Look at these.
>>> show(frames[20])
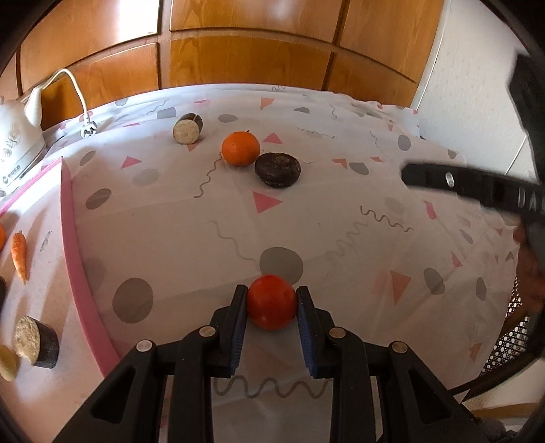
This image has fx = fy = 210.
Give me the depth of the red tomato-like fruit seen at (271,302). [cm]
10.1 centimeters

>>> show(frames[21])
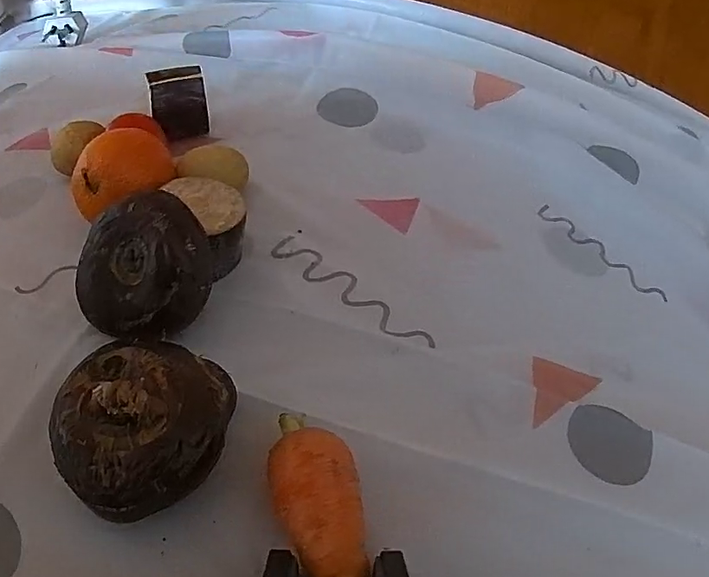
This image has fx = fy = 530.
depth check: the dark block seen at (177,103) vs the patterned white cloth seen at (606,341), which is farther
The dark block

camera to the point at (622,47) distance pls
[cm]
32.5 centimeters

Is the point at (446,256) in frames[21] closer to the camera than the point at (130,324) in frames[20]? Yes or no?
No

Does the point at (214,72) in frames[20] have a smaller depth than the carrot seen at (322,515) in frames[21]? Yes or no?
No

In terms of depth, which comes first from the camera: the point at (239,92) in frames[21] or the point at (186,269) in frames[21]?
The point at (186,269) in frames[21]

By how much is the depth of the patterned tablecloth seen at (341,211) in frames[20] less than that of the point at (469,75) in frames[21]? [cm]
6.7 centimeters

